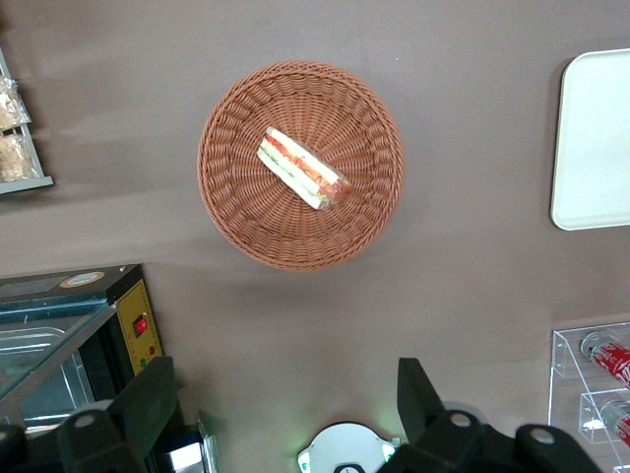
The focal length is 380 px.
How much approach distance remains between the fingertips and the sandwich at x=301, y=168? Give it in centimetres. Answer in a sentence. Ignoring sideways offset, the sandwich at x=301, y=168 is ahead of the fingertips along the gripper's pointing direction by 35.8 cm.
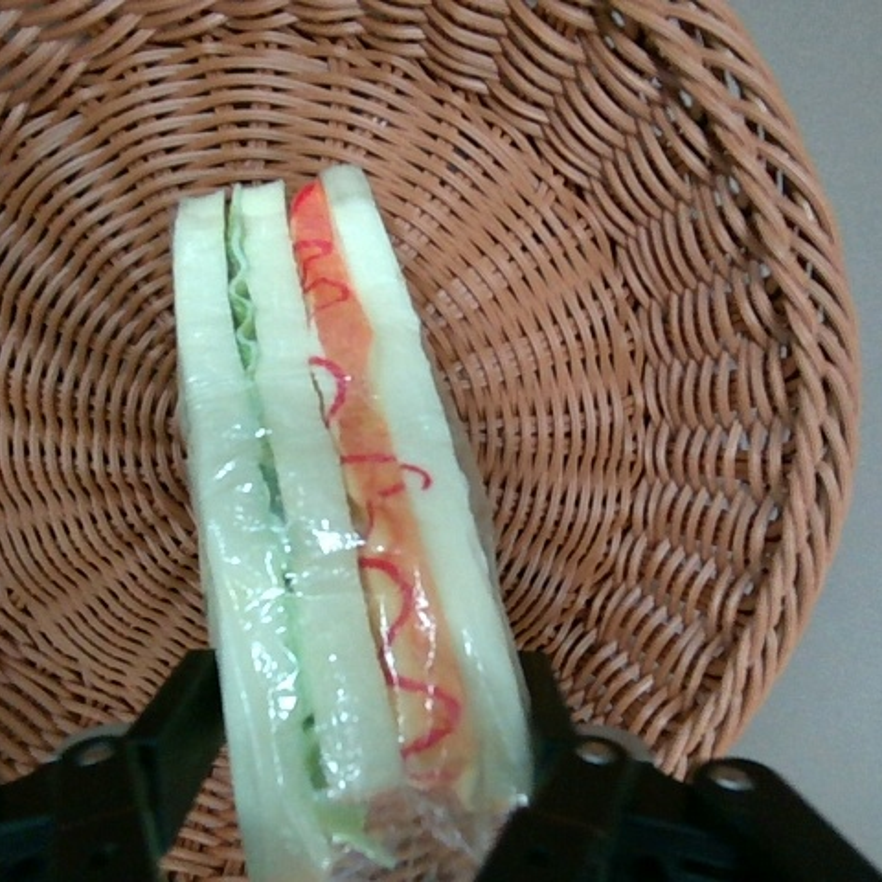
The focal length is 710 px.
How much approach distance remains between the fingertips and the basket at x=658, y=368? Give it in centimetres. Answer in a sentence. Ignoring sideways offset, the basket at x=658, y=368 is ahead of the fingertips along the gripper's pointing direction by 5.8 cm.
